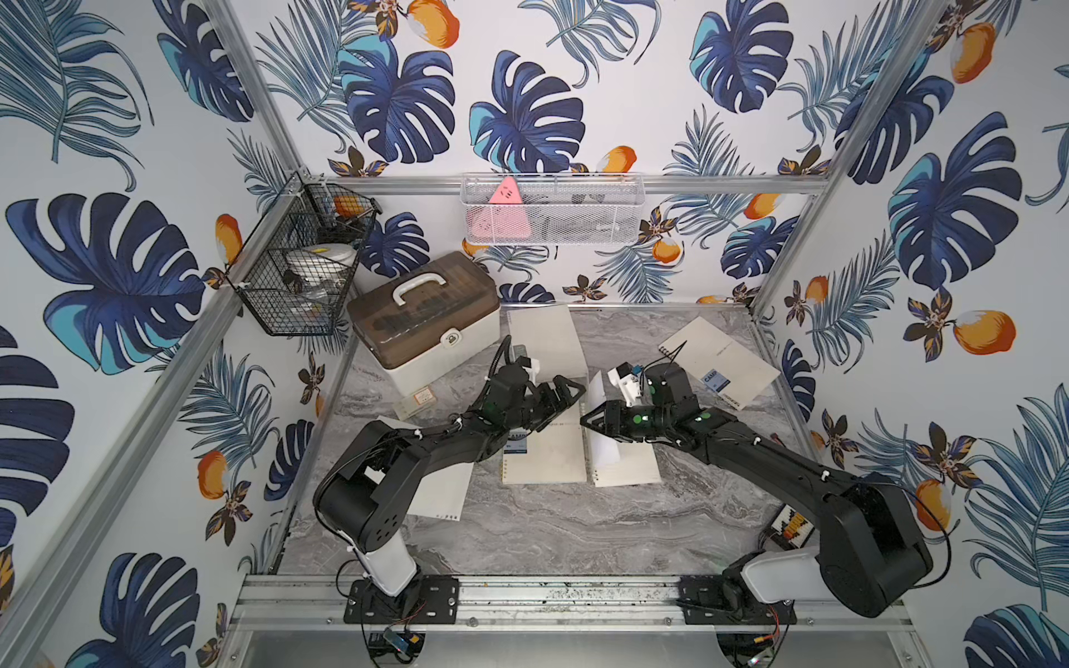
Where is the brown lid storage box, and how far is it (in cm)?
(401, 318), 99.1 cm
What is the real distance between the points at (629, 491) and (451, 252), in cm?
71.6
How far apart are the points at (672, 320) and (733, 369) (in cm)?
21.9
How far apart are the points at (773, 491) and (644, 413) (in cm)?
24.4
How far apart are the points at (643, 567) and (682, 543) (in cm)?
9.8
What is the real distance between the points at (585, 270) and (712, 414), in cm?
64.4
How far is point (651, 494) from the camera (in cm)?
88.9
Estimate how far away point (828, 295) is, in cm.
96.5
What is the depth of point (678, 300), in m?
1.274
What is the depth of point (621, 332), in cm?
117.9
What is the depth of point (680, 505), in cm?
87.6
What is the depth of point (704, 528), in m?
0.849
